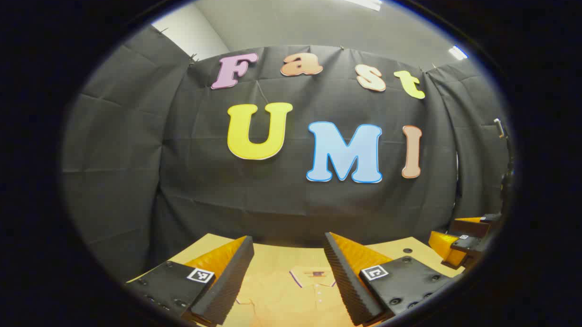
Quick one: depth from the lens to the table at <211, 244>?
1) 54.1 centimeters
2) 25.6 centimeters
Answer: 1
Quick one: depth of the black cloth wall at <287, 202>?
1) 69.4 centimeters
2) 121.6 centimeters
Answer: 1
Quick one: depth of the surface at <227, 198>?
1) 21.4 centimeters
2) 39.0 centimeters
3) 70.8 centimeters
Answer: 3
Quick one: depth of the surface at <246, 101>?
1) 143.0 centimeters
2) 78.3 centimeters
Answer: 2
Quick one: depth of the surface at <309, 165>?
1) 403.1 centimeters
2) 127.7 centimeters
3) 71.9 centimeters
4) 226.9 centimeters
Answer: 3
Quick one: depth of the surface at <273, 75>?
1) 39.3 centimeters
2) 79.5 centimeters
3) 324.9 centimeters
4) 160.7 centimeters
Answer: 2
